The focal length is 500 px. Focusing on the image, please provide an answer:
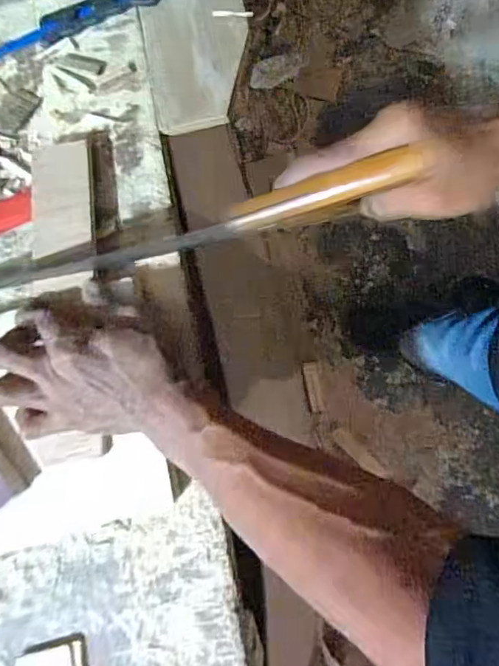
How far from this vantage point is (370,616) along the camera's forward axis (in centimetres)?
25.9

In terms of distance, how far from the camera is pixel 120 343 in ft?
1.220

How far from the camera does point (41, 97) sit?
17.85 inches

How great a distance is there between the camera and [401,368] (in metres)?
1.222

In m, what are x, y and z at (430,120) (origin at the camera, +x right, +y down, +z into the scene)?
(0.498, -0.582, 1.209)

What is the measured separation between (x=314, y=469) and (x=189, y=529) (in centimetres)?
16.3

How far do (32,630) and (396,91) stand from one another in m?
1.274

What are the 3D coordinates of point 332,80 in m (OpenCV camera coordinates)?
(0.228, -0.696, 1.219)

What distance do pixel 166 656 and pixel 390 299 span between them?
0.932 m

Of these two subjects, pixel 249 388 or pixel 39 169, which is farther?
pixel 249 388

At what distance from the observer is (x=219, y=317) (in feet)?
4.133

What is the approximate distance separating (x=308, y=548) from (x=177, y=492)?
16.6 centimetres

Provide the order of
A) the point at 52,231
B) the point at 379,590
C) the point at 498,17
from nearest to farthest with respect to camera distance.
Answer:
1. the point at 379,590
2. the point at 52,231
3. the point at 498,17

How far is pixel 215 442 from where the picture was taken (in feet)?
1.114

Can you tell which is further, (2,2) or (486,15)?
(486,15)

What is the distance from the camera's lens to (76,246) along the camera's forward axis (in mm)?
424

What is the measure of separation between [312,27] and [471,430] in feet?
3.718

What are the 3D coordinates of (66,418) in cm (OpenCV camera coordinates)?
(-12.4, 4.9, 39.7)

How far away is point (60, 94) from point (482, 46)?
4.012 ft

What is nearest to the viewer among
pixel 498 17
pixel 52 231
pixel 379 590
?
pixel 379 590

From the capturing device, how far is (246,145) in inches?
48.27

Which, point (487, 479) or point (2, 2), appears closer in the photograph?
point (2, 2)

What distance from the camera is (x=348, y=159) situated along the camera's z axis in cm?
28.5
